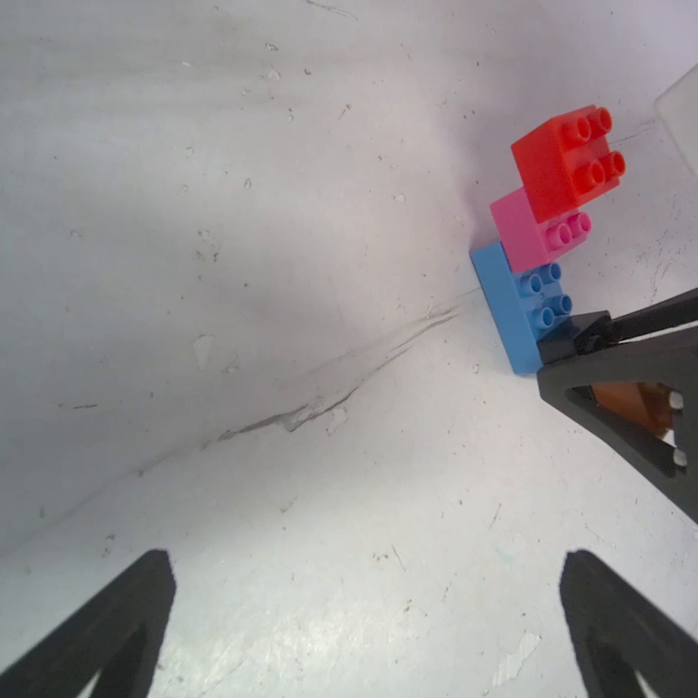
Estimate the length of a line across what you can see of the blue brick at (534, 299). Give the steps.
Physical size ≈ 3.7 cm
Edges: (492, 316), (561, 290)
Size in the image = √((561 - 492)² + (316 - 290)²) = 74 px
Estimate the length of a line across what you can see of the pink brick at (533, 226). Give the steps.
Physical size ≈ 3.7 cm
Edges: (499, 238), (578, 211)
Size in the image = √((578 - 499)² + (238 - 211)²) = 83 px
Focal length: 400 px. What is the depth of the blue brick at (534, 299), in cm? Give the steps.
Depth = focal length · physical size / size in the image = 400 · 3.7 / 74 = 20.0 cm
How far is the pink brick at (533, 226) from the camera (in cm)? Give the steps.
Depth = focal length · physical size / size in the image = 400 · 3.7 / 83 = 17.8 cm
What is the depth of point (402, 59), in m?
0.190
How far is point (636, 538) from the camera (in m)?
0.241
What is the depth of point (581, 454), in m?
0.224
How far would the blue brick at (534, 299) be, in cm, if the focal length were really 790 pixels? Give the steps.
Depth = focal length · physical size / size in the image = 790 · 3.7 / 74 = 39.5 cm
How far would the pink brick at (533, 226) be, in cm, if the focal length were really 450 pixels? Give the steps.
Depth = focal length · physical size / size in the image = 450 · 3.7 / 83 = 20.1 cm
